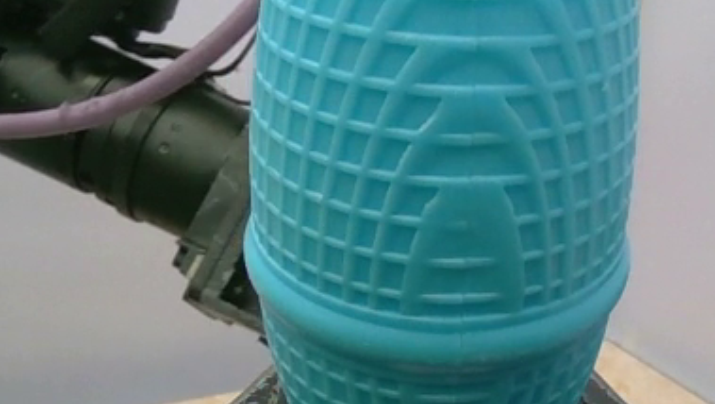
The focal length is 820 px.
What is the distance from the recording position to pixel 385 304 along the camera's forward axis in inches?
3.10

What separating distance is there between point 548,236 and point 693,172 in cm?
80.3

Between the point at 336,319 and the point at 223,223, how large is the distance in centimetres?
19.1

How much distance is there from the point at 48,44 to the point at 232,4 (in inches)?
16.97

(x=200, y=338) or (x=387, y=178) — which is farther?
(x=200, y=338)

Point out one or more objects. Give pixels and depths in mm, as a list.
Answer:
- turquoise microphone (444, 168): 72 mm

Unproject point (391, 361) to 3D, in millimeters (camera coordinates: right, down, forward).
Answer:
(4, 16, 81)

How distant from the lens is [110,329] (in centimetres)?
75.9

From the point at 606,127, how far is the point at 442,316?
2.4cm

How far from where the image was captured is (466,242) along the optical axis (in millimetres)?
75

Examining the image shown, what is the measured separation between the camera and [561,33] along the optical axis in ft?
0.231

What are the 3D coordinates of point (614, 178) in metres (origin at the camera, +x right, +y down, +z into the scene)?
(0.026, -0.002, 0.080)

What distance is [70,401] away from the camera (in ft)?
2.499

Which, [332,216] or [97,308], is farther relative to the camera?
[97,308]

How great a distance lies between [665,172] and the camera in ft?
2.773

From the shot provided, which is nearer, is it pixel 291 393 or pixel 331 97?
pixel 331 97

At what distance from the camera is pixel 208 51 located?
28.3 cm

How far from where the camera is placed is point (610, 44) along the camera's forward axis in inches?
2.92
